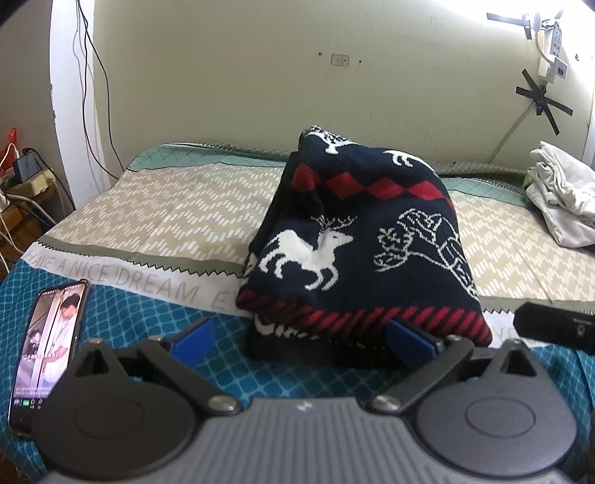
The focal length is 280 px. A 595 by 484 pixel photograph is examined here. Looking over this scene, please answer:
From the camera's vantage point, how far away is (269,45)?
41.8 cm

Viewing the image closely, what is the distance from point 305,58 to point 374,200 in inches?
15.90

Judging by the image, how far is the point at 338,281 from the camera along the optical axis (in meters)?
0.18

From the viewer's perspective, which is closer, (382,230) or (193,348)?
(193,348)

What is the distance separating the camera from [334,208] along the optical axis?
0.21 meters

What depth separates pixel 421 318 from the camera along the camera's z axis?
0.490 feet

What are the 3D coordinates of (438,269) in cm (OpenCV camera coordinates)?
(8.5, 1.0, 16.3)

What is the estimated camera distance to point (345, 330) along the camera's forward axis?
0.16m

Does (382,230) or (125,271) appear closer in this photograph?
(382,230)

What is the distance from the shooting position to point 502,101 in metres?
0.43

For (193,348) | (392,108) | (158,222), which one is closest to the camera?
(193,348)

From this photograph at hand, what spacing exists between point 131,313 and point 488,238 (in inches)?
16.20

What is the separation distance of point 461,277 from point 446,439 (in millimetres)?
143

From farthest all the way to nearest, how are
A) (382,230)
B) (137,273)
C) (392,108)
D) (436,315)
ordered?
(392,108), (137,273), (382,230), (436,315)

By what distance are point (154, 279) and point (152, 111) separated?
46.6 centimetres

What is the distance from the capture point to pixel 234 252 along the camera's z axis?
10.53 inches

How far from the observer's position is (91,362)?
0.230 feet

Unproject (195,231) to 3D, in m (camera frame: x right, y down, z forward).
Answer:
(-0.125, -0.025, 0.297)

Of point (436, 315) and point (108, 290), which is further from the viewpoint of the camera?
point (108, 290)

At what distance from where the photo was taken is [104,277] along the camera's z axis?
0.734ft

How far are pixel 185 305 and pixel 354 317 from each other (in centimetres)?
13.5

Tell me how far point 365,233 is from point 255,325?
0.322 feet

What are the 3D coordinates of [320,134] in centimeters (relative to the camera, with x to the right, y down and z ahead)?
(1.3, -9.9, 21.6)
